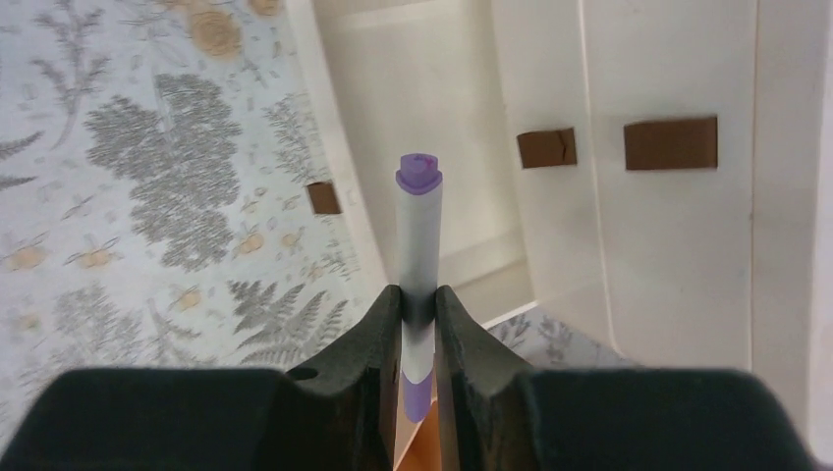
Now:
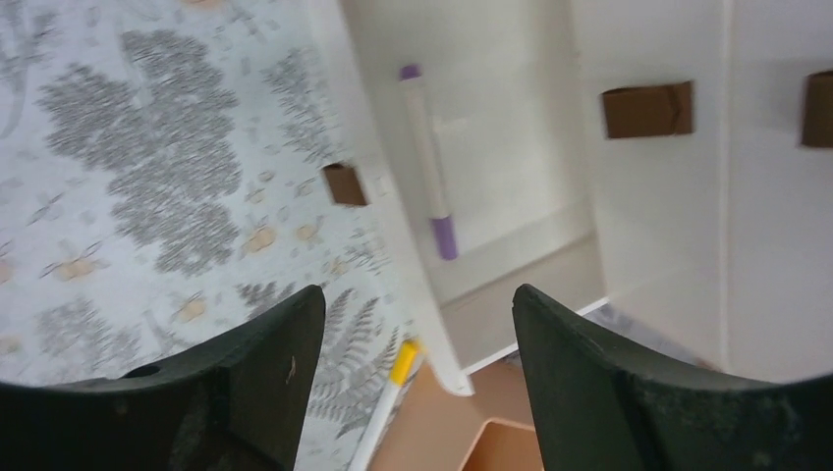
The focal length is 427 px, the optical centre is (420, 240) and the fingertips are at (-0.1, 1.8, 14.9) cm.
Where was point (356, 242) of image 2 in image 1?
[330, 251]
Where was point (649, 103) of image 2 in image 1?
[547, 141]
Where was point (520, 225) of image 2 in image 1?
[469, 244]
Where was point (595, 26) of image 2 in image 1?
[514, 86]
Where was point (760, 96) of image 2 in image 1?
[607, 138]
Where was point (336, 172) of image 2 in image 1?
[317, 187]
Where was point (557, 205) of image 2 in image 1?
[499, 230]
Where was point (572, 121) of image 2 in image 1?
[511, 158]
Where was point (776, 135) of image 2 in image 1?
[618, 165]
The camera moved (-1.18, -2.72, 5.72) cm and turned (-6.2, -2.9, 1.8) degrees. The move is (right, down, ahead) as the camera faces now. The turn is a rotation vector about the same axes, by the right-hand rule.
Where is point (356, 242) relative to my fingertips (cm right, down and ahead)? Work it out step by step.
In image 1: (330, 251)
Lens distortion: small
Without the rotation = (330, 251) rotated by (6.2, 2.9, -1.8) degrees = (352, 207)
Disparity in y = 207 - 242 = -35 px
Pixels from centre = 207 - 240 = -33 px
Depth = (focal length · move down - pixels from centre · move ahead) / disparity = (427 · (-2.72) - (-33) · 5.72) / (-35) = (-1161.44 - (-188.76)) / (-35) = -972.68 / (-35) = 27.8 cm
Right of the camera = (x - centre x) · depth / focal length = (356 - 420) · 27.8 / 427 = -4.2 cm
Down from the camera = (y - centre y) · depth / focal length = (242 - 240) · 27.8 / 427 = 0.1 cm
Offset = (right, down, depth) - fingertips = (-4.2, 0.1, 27.8) - (-0.1, 1.8, 14.9) = (-4.1, -1.7, 12.9) cm
Between the fingers? no
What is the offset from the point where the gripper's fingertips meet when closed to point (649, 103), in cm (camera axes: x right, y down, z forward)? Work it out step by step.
In image 1: (547, 141)
Lens distortion: small
Without the rotation = (547, 141) rotated by (6.2, 2.9, -1.8) degrees = (571, 84)
Disparity in x = 571 - 649 = -78 px
Pixels from centre = 571 - 420 = 151 px
Depth = (focal length · move right - pixels from centre · move ahead) / disparity = (427 · (-1.18) - 151 · 5.72) / (-78) = (-503.86 - 863.72) / (-78) = -1367.58 / (-78) = 17.5 cm
Right of the camera ≈ 9.5 cm
Down from the camera ≈ -5.7 cm
Offset = (right, down, depth) - fingertips = (9.5, -5.7, 17.5) - (-0.1, 1.8, 14.9) = (9.6, -7.5, 2.6) cm
Between the fingers? no
